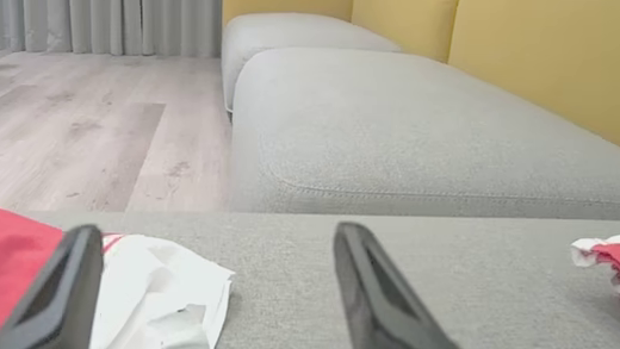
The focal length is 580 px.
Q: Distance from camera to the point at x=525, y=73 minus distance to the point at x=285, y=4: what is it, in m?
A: -1.57 meters
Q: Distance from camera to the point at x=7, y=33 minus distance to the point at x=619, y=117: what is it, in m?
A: 2.42 meters
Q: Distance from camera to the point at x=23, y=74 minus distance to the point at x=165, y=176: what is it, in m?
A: 1.20 meters
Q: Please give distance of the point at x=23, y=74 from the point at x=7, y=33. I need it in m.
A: 0.88 meters
